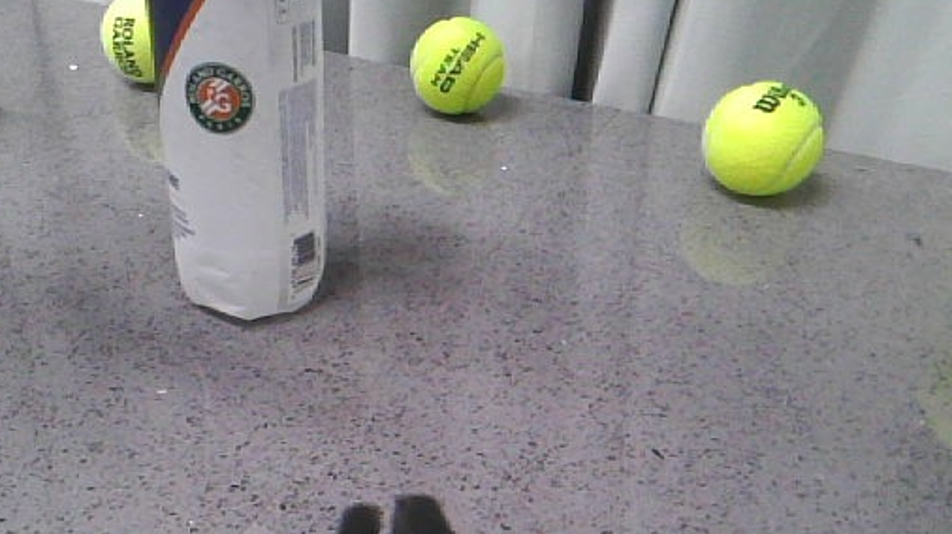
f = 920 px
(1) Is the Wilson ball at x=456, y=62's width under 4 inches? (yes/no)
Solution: yes
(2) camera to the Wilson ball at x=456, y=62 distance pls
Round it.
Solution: about 25 inches
